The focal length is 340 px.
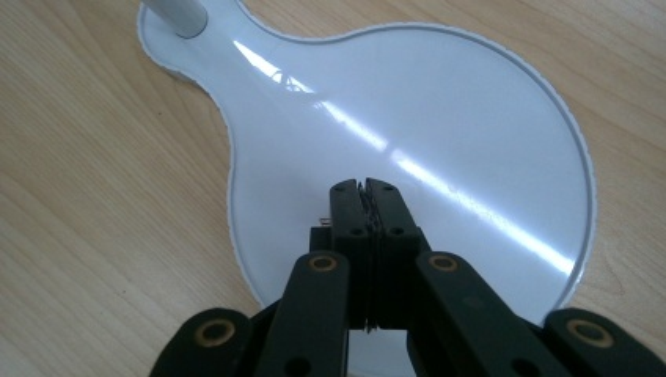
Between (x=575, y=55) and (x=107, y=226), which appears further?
(x=107, y=226)

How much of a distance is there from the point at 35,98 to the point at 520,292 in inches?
11.32

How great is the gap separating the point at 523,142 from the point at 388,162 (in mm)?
62

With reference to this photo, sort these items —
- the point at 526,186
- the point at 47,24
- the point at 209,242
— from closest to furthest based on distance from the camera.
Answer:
the point at 526,186 → the point at 209,242 → the point at 47,24

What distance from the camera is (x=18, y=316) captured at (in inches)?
7.79

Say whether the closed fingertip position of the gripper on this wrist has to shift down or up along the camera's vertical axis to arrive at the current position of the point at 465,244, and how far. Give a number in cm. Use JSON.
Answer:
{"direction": "down", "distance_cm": 1.9}

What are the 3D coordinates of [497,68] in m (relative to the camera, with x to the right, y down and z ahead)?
(0.078, -0.057, 0.161)

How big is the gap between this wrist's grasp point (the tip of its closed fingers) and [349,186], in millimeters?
13

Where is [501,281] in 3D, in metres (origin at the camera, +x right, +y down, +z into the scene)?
(0.077, 0.043, 0.154)

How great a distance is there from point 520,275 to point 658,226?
7.0cm

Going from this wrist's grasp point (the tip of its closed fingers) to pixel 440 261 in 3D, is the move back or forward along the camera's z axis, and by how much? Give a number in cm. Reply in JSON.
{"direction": "back", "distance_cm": 3.8}

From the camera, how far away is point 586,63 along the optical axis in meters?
0.166

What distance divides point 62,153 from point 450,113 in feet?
0.720

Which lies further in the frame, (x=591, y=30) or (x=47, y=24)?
(x=47, y=24)

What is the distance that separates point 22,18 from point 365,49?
213 mm

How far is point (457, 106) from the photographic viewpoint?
162mm

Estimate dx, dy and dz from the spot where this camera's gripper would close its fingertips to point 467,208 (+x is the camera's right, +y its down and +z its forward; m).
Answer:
(0.054, 0.003, 0.046)

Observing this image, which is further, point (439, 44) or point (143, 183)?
point (143, 183)

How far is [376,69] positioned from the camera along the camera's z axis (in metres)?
0.169

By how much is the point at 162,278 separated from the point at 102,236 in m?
0.044

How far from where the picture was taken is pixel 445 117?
0.535ft

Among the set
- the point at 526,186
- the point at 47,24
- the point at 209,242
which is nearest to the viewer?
the point at 526,186

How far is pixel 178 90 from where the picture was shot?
0.193m

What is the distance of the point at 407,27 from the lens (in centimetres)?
16.7

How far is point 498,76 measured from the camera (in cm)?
16.0

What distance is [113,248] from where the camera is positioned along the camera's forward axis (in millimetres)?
192

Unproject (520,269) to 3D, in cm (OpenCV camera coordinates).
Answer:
(8.5, 3.7, 15.4)
